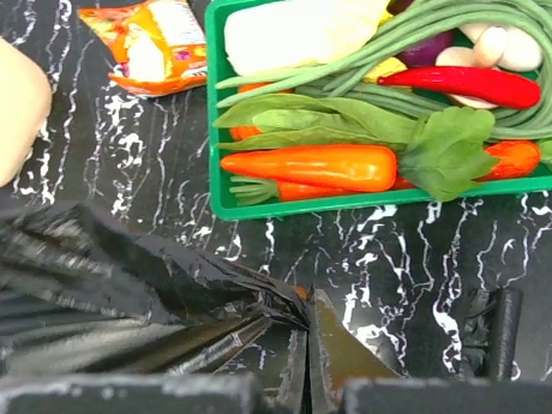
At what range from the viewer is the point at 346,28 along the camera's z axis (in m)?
0.453

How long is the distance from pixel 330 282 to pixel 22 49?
517 mm

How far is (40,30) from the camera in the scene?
26.19 inches

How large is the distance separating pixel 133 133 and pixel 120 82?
0.064m

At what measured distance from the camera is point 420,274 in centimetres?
48.3

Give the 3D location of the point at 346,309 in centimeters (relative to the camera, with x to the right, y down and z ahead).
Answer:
(7.5, 10.9, 49.2)

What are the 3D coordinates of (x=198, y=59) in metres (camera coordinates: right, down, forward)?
(-0.089, -0.170, 0.567)

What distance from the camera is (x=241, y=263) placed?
533mm

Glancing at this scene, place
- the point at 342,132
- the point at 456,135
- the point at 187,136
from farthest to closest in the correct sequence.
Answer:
1. the point at 187,136
2. the point at 342,132
3. the point at 456,135

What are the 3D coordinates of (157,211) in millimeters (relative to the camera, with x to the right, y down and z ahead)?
(-139, 7, 570)

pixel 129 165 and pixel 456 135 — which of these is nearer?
pixel 456 135

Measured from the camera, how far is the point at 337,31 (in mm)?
459

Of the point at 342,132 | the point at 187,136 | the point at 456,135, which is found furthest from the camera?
the point at 187,136

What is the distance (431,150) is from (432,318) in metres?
0.173

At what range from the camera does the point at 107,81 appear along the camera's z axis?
62.4 cm

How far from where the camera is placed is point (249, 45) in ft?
1.698

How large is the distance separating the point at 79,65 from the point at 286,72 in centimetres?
30.8

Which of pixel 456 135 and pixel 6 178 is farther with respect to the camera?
pixel 6 178

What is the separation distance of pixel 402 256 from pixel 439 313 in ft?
0.233

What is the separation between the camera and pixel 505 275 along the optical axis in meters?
0.462

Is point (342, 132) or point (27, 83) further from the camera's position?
point (27, 83)

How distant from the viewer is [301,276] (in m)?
0.513

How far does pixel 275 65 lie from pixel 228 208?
0.520 feet
